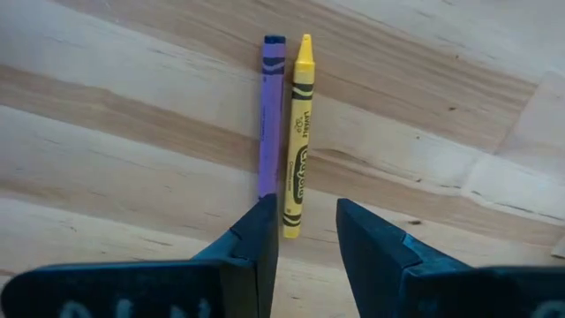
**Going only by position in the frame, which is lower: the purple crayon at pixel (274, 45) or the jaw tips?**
The jaw tips

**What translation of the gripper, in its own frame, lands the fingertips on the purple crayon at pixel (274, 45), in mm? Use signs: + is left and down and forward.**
[+16, -58, +22]

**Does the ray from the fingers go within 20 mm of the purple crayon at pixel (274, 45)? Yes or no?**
No

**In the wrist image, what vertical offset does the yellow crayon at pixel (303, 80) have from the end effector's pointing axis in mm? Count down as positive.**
-45

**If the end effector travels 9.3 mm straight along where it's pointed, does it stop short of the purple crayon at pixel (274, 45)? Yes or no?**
Yes

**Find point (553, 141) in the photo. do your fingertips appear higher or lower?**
Lower

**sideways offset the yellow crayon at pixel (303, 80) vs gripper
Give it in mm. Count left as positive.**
+4

